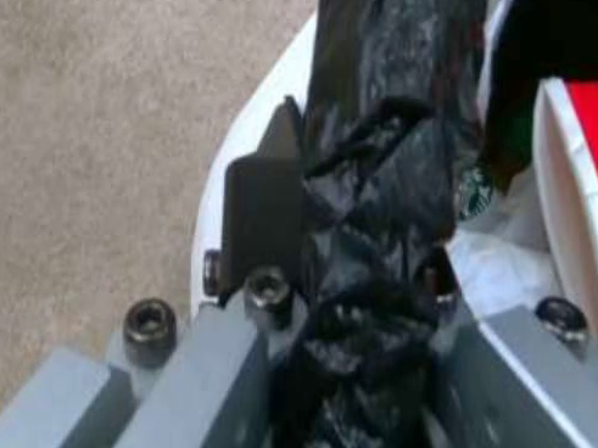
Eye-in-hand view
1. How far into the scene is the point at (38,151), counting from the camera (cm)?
47.1 centimetres.
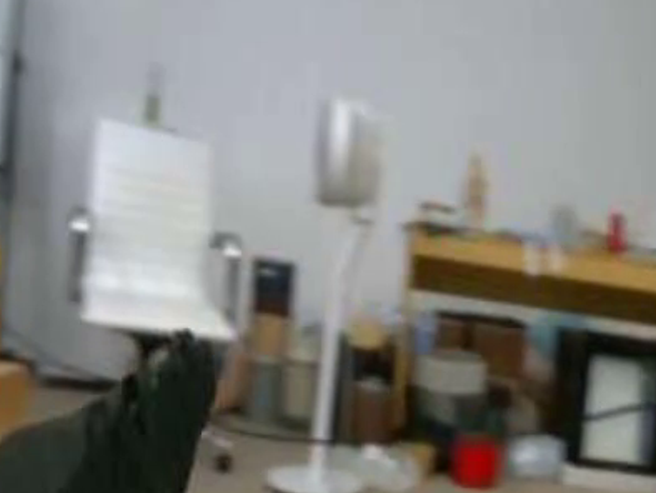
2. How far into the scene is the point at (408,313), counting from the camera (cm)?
371.7 centimetres.
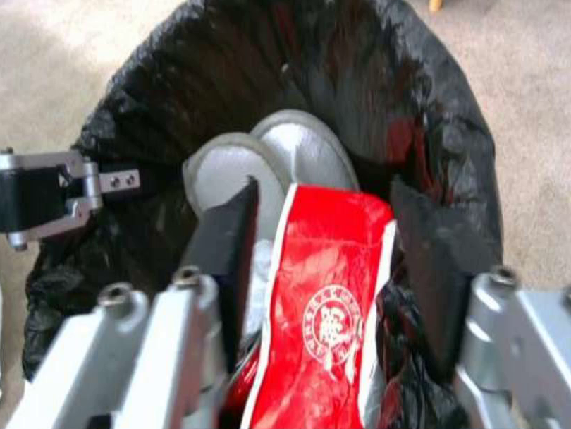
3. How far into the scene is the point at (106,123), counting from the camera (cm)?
24.6 centimetres.
